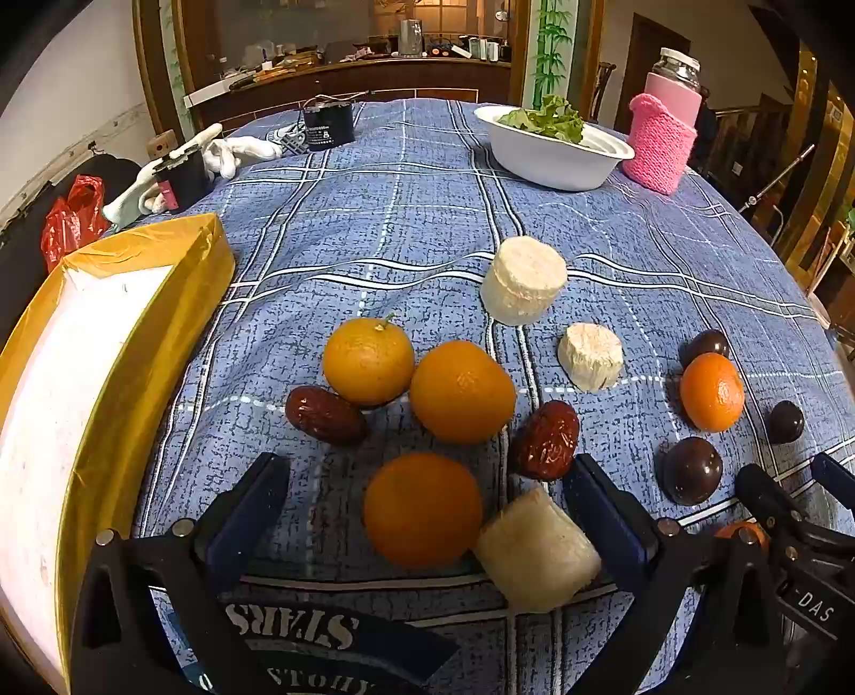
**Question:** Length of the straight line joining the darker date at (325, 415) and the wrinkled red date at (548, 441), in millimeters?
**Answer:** 76 mm.

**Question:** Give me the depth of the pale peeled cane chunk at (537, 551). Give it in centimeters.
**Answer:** 7.3 cm.

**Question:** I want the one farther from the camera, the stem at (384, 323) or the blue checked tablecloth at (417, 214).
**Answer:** The blue checked tablecloth.

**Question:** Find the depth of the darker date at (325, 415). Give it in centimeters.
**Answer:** 10.6 cm.

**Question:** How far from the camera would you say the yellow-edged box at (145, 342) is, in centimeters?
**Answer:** 10.3 cm.

